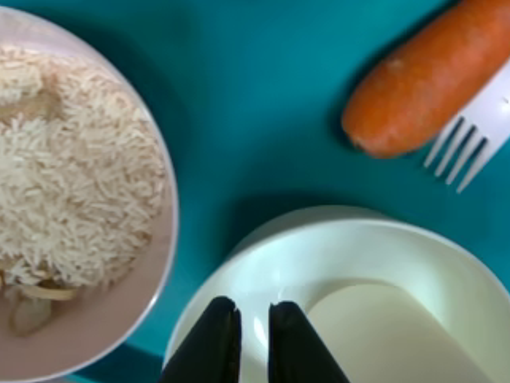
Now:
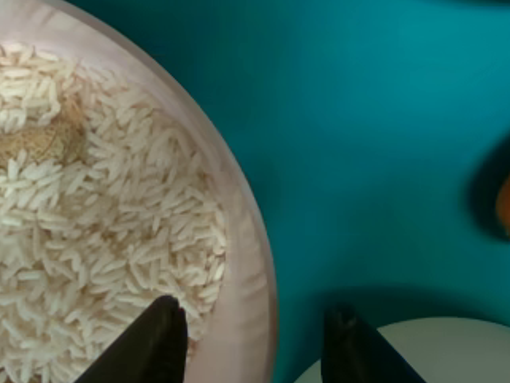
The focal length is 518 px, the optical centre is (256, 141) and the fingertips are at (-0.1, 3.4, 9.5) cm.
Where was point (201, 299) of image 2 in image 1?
[150, 205]
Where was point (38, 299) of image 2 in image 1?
[40, 207]
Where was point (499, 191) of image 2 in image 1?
[342, 112]
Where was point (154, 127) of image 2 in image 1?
[107, 92]
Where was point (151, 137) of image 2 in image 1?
[105, 98]
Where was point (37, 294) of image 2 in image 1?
[38, 204]
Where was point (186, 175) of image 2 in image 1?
[131, 122]
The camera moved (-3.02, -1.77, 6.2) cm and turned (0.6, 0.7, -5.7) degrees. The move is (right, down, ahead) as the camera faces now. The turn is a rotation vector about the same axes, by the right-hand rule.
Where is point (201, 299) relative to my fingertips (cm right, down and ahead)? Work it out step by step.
In image 1: (150, 205)
Lens distortion: small
With the camera's turn undone = (150, 205) rotated by (-0.6, -0.7, 5.7) degrees = (137, 199)
Disparity in y = 199 - 299 = -100 px
Pixels from centre = 199 - 141 = 58 px
Depth = (focal length * move down - pixels from centre * move ahead) / disparity = (518 * (-1.77) - 58 * 6.2) / (-100) = (-916.86 - 359.6) / (-100) = -1276.46 / (-100) = 12.8 cm
Right of the camera = (x - centre x) * depth / focal length = (201 - 256) * 12.8 / 518 = -1.4 cm
Down from the camera = (y - centre y) * depth / focal length = (299 - 141) * 12.8 / 518 = 3.9 cm
Offset = (right, down, depth) - fingertips = (-1.4, 3.9, 12.8) - (-0.1, 3.4, 9.5) = (-1.3, 0.5, 3.3) cm
Would the fingertips close on that exact spot? no
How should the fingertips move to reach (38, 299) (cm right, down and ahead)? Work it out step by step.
In image 1: (40, 207)
Lens distortion: small
With the camera's turn undone = (40, 207) rotated by (-0.6, -0.7, 5.7) degrees = (26, 191)
Disparity in y = 191 - 299 = -108 px
Pixels from centre = 191 - 141 = 50 px
Depth = (focal length * move down - pixels from centre * move ahead) / disparity = (518 * (-1.77) - 50 * 6.2) / (-108) = (-916.86 - 310) / (-108) = -1226.86 / (-108) = 11.4 cm
Right of the camera = (x - centre x) * depth / focal length = (38 - 256) * 11.4 / 518 = -4.8 cm
Down from the camera = (y - centre y) * depth / focal length = (299 - 141) * 11.4 / 518 = 3.5 cm
Offset = (right, down, depth) - fingertips = (-4.8, 3.5, 11.4) - (-0.1, 3.4, 9.5) = (-4.7, 0.1, 1.9) cm
Would the fingertips close on that exact spot? no
